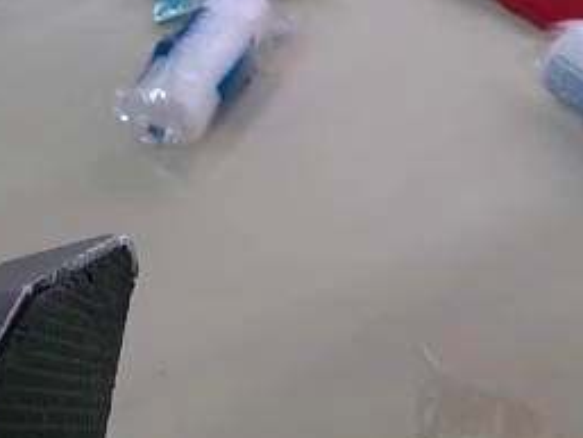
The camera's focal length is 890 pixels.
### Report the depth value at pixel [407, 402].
24.3 cm

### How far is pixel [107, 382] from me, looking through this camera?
9.4 cm

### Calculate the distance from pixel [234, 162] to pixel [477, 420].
14.9 cm

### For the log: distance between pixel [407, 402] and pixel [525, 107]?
14.3 cm

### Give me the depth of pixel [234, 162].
34.1 cm

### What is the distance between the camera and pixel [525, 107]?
33.4 cm

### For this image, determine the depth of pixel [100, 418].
8.9 cm

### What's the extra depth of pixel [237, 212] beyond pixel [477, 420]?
8.4 cm

